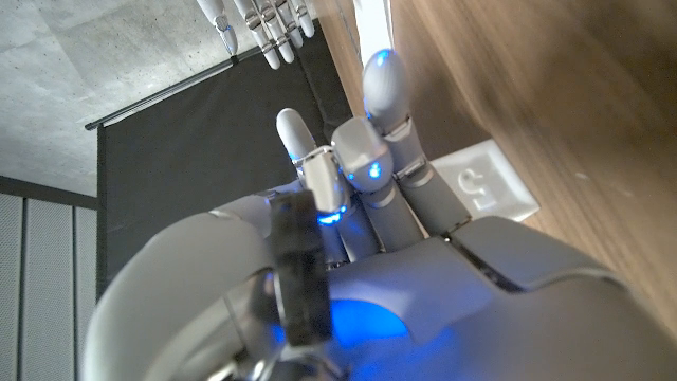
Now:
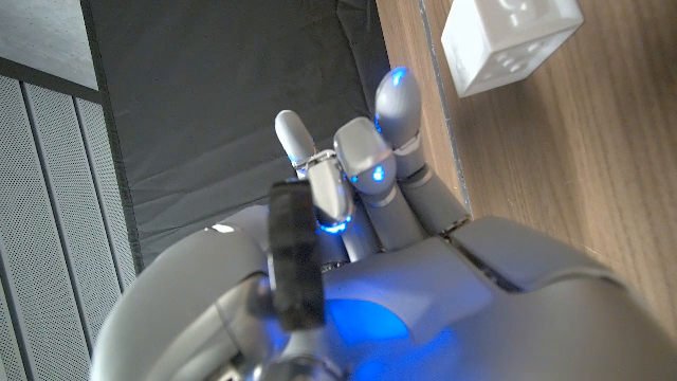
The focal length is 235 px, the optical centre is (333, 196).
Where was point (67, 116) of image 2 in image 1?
[62, 226]
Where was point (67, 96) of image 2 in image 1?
[67, 207]
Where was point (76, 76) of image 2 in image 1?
[81, 188]
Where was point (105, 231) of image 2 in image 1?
[73, 352]
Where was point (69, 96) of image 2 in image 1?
[69, 207]
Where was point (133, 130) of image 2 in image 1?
[123, 245]
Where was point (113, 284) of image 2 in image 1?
out of view
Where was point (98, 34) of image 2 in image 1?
[107, 158]
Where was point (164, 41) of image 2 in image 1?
[167, 162]
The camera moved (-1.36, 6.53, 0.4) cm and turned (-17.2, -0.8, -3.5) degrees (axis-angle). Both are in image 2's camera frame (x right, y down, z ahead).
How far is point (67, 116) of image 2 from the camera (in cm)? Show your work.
In image 1: (62, 226)
Lens distortion: small, but non-square pixels can throw off triangulation
Depth ≈ 124.3 cm
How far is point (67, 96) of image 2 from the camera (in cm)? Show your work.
In image 1: (67, 207)
Lens distortion: small, but non-square pixels can throw off triangulation
Depth ≈ 126.4 cm
